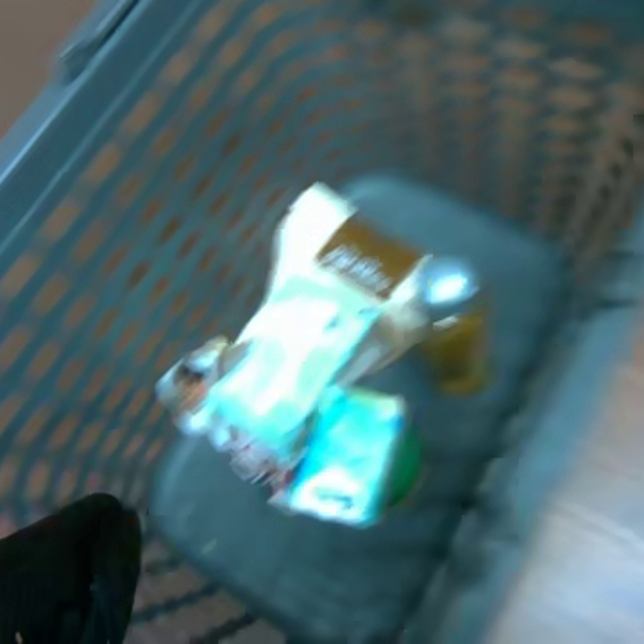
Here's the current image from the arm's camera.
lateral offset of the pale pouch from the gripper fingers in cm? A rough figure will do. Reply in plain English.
Estimate: 8 cm to the left.
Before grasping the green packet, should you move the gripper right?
nope
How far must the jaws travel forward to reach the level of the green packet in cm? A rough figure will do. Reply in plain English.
I'd say 19 cm.
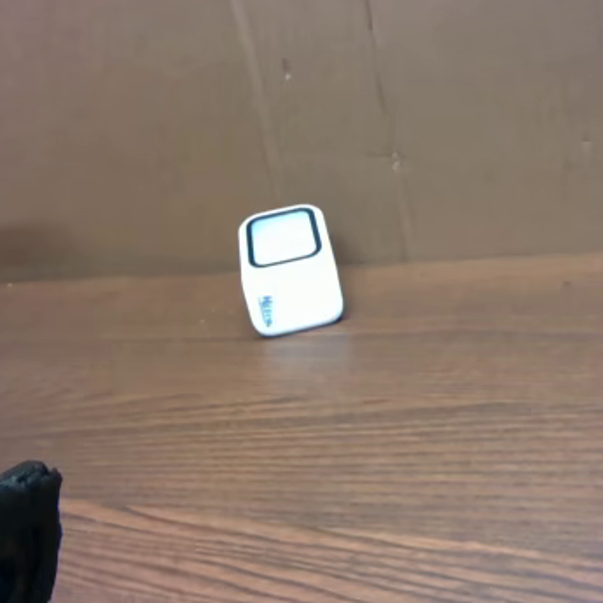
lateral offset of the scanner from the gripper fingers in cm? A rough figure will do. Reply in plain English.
Estimate: 7 cm to the left.
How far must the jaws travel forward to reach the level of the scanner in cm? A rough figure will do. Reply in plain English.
I'd say 42 cm.
